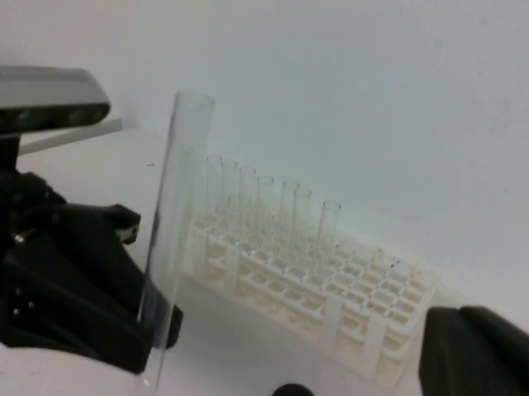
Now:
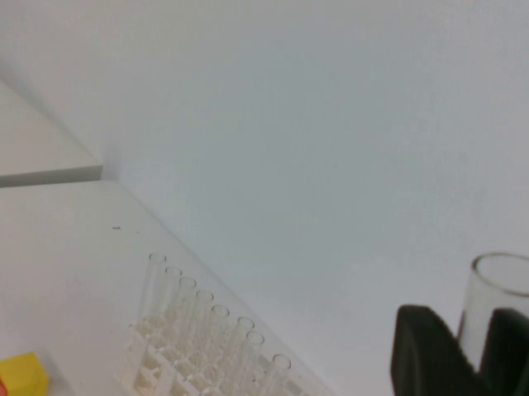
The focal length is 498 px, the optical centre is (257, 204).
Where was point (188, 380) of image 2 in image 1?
[252, 255]
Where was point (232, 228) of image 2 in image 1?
[257, 133]
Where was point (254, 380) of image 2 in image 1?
[311, 240]
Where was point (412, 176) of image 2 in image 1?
[418, 18]
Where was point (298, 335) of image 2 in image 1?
[343, 213]
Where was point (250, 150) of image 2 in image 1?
[257, 50]
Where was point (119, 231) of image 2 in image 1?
[153, 167]
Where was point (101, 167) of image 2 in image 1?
[120, 119]
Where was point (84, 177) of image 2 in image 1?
[107, 132]
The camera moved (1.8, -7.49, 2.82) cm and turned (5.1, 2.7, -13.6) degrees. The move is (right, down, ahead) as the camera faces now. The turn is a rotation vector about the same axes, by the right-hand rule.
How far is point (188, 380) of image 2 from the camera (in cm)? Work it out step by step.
In image 1: (252, 255)
Lens distortion: small
With the camera's turn undone = (252, 255) rotated by (-5.1, -2.7, 13.6) degrees = (211, 295)
Disparity in y = 295 - 380 = -85 px
Pixels from centre = 295 - 204 = 91 px
Depth = (focal length × move down - pixels from centre × move ahead) / disparity = (498 × (-7.49) - 91 × 2.82) / (-85) = (-3730.02 - 256.62) / (-85) = -3986.64 / (-85) = 46.9 cm
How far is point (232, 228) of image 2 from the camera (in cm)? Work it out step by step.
In image 1: (257, 133)
Lens distortion: small
With the camera's turn undone = (257, 133) rotated by (-5.1, -2.7, 13.6) degrees = (245, 177)
Disparity in y = 177 - 228 = -51 px
Pixels from centre = 177 - 204 = -27 px
Depth = (focal length × move down - pixels from centre × move ahead) / disparity = (498 × (-7.49) - (-27) × 2.82) / (-51) = (-3730.02 - (-76.14)) / (-51) = -3653.88 / (-51) = 71.6 cm
